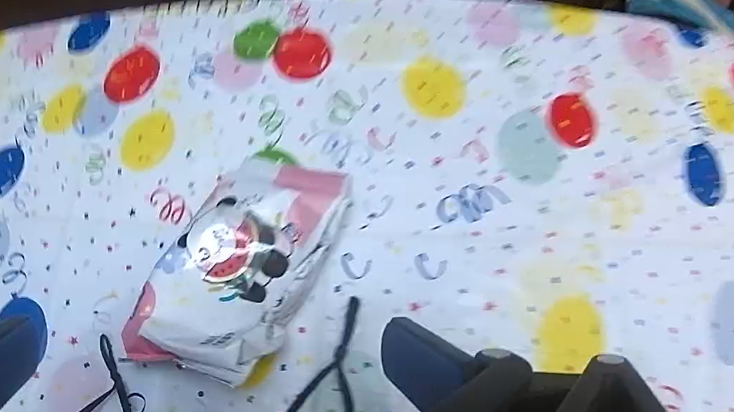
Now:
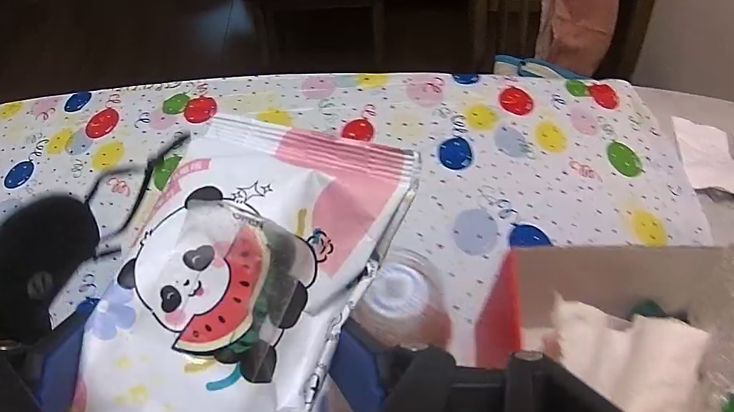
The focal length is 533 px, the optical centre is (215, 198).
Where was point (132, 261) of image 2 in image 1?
moved
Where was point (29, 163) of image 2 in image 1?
[17, 151]
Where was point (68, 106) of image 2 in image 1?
[74, 43]
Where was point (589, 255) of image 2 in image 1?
out of view
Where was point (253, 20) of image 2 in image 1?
out of view
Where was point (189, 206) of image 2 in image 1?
moved
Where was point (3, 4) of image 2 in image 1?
out of view
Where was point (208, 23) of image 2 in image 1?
out of view
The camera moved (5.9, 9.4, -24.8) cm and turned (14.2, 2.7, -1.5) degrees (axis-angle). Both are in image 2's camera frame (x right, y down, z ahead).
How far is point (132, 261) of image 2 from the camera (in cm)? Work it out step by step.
Match in image 1: it moved, so can't triangulate
Depth ≈ 13.4 cm
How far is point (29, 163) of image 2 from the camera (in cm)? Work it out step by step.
Match in image 1: (17, 151)
Lens distortion: too large to triangulate
Depth ≈ 61.1 cm
